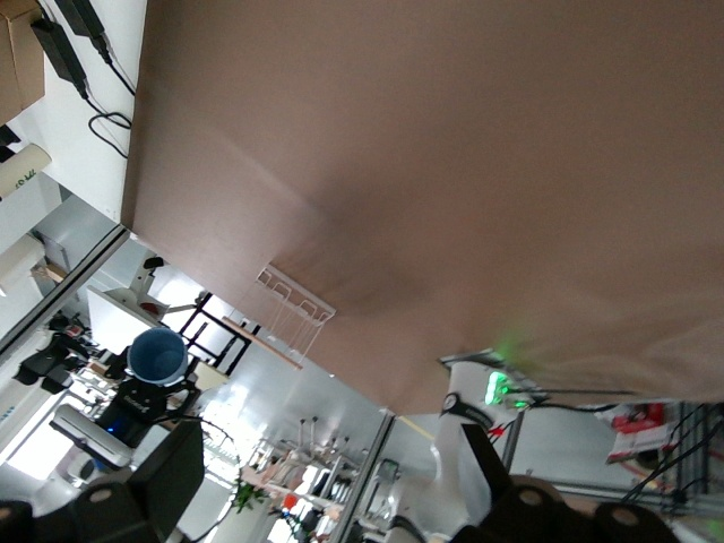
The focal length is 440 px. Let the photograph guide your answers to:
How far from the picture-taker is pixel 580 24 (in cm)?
45.5

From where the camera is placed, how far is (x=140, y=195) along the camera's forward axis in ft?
3.961

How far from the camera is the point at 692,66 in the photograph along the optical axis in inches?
17.36

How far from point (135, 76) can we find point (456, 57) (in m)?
0.633

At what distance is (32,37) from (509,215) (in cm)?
97.2

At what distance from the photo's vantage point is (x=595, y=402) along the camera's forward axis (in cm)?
100.8

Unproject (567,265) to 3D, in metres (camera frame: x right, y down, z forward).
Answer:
(0.335, -0.013, 0.722)

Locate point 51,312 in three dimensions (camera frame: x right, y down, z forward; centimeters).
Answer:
(-93.8, 11.8, 129.7)

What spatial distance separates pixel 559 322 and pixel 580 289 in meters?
0.117

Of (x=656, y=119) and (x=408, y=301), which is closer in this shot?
(x=656, y=119)

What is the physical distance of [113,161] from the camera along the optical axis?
111.9 centimetres

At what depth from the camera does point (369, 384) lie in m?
1.573

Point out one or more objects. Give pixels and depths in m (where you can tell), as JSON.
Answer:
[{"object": "rack", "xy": [295, 304], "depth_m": 1.302}, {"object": "cup", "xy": [156, 355]}]

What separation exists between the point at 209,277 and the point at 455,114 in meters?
1.094

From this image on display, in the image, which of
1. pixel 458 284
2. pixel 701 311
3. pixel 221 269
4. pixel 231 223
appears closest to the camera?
pixel 701 311

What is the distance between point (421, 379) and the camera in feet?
4.395

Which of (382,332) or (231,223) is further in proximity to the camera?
(382,332)

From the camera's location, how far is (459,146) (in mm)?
636
